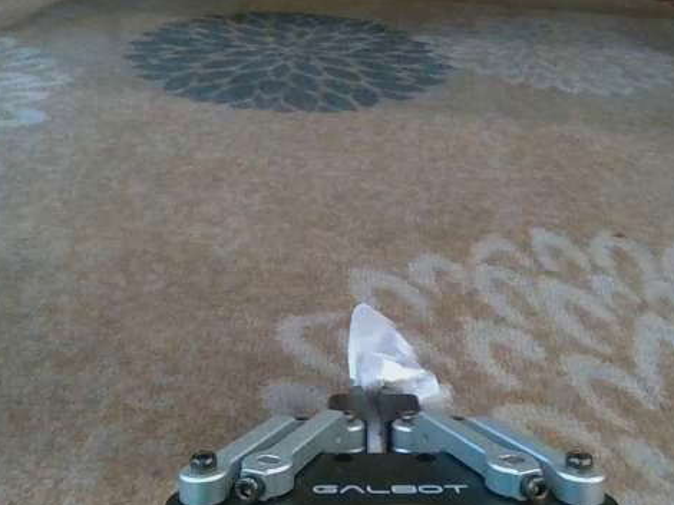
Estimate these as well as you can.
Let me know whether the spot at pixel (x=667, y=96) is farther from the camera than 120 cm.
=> no
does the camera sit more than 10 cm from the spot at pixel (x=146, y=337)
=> yes
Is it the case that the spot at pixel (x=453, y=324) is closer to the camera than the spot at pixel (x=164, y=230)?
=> yes
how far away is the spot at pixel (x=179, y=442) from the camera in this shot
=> about 24.1 cm
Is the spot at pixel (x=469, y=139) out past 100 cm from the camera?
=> no
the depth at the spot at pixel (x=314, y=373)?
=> about 27.8 cm
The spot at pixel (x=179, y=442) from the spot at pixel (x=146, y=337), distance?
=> about 7.0 cm
